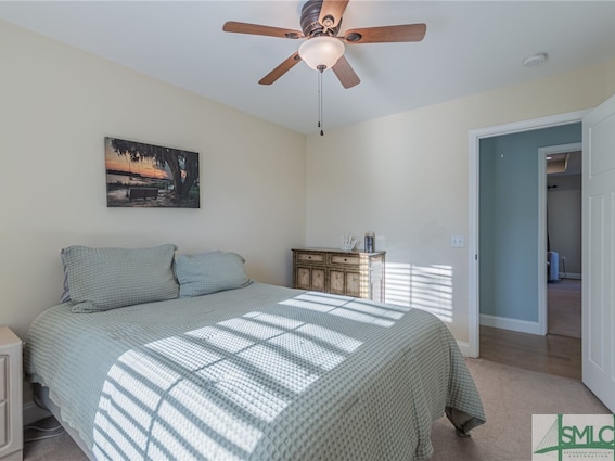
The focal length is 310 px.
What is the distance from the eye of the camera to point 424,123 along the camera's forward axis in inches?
133

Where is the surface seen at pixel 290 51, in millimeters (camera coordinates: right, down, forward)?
(-136, -1341, 2283)

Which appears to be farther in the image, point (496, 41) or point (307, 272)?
point (307, 272)

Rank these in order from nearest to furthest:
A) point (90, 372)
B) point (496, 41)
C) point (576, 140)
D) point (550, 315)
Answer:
point (90, 372) < point (496, 41) < point (576, 140) < point (550, 315)

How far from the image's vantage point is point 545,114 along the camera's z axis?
277 cm

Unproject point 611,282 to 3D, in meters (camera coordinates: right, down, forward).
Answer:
(2.11, 0.36, 2.21)

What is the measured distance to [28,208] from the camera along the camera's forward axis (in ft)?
6.46

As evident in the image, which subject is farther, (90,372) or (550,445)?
(550,445)

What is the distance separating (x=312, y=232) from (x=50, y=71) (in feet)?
10.3

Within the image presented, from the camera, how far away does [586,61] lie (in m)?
2.48

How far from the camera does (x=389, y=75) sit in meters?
2.63

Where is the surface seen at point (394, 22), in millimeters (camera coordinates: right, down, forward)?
(550, -1335, 1979)

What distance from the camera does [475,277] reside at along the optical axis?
3.08 metres

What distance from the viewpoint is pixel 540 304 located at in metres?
3.70

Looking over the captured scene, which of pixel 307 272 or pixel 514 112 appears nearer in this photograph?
pixel 514 112

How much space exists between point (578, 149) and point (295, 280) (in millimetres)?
3552

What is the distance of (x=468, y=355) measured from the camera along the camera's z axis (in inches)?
122

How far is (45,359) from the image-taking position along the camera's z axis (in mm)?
1615

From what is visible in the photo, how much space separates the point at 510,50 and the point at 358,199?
2.00 m

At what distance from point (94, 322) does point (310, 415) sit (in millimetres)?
1377

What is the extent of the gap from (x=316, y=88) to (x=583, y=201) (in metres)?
2.47

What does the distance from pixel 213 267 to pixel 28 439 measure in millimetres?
1504

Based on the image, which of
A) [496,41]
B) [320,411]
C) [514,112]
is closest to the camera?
[320,411]
